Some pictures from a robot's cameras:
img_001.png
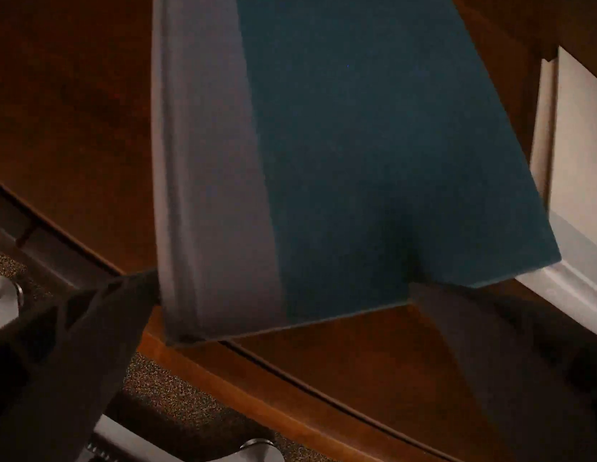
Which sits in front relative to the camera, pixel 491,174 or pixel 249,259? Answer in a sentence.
Pixel 491,174 and pixel 249,259 differ in depth, and the closer of them is pixel 249,259.

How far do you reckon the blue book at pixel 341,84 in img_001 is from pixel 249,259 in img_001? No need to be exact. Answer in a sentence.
The real-world distance between the blue book at pixel 341,84 in img_001 and pixel 249,259 in img_001 is approximately 7 centimetres.

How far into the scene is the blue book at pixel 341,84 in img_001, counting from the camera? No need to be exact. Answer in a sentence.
The camera sees the blue book at pixel 341,84 in img_001 at a depth of 13 centimetres.

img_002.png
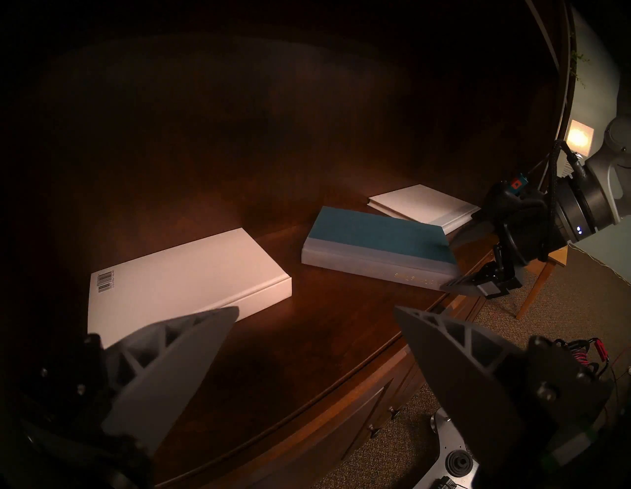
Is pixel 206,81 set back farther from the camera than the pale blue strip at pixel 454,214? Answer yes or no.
No.

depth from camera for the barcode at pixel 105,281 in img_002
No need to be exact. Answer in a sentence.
The barcode at pixel 105,281 in img_002 lies at roughly 28 centimetres from the camera.

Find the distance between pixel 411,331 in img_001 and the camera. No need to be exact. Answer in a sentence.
The estimated depth of pixel 411,331 in img_001 from the camera is 15 centimetres.

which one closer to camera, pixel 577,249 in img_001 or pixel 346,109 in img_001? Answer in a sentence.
Between pixel 577,249 in img_001 and pixel 346,109 in img_001, the one closer to the camera is pixel 346,109 in img_001.

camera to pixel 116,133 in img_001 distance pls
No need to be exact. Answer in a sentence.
Pixel 116,133 in img_001 appears at a camera distance of 14 centimetres.

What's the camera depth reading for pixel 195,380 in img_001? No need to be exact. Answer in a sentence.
Along the camera's viewing axis, pixel 195,380 in img_001 is 14 centimetres out.

